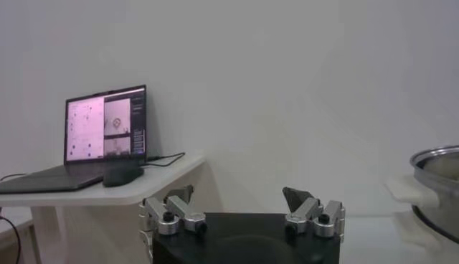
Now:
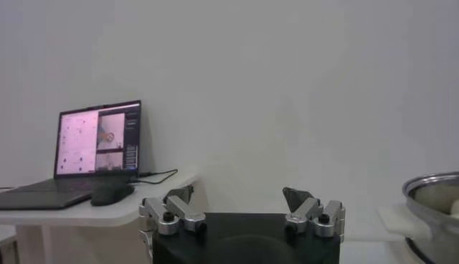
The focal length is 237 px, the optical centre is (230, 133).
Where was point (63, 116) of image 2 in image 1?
[69, 103]
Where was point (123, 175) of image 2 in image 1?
[132, 159]
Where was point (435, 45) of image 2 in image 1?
[446, 17]
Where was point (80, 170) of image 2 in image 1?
[89, 155]
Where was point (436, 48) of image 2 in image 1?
[447, 20]
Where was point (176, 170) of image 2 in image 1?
[183, 153]
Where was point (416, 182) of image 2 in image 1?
[423, 155]
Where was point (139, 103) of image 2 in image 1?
[144, 88]
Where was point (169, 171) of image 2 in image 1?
[176, 154]
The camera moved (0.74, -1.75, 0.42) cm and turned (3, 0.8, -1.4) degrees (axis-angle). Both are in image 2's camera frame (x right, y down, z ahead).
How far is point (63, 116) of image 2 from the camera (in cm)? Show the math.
In image 1: (69, 103)
Lens distortion: small
Corrected for the turn = (69, 103) rotated by (-3, -0.8, 1.4) degrees = (66, 111)
Parallax in y = 111 - 116 = -5 px, too small to triangulate
Depth by eye ~ 86.4 cm
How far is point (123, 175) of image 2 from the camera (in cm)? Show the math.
In image 1: (132, 159)
Lens distortion: small
Corrected for the turn = (132, 159) rotated by (-3, -0.8, 1.4) degrees = (127, 169)
Parallax in y = 169 - 175 = -6 px, too small to triangulate
Depth by eye ~ 73.9 cm
